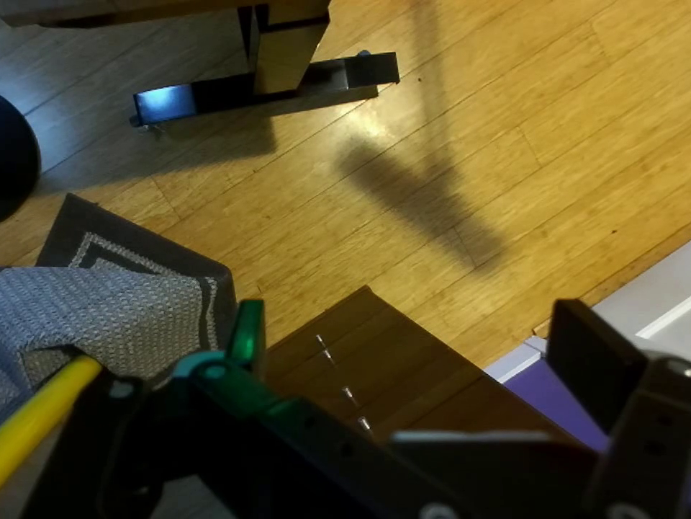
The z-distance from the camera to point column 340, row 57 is 54.7 inches.
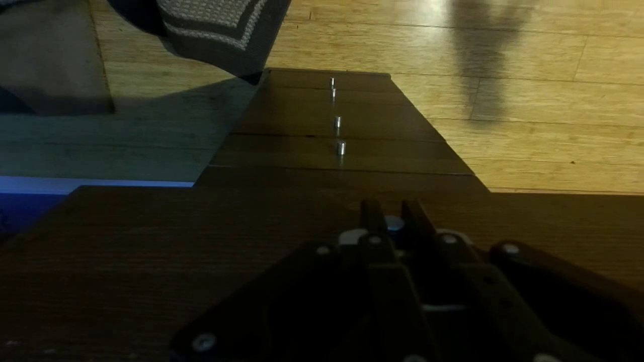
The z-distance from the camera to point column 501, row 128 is 49.0 inches.
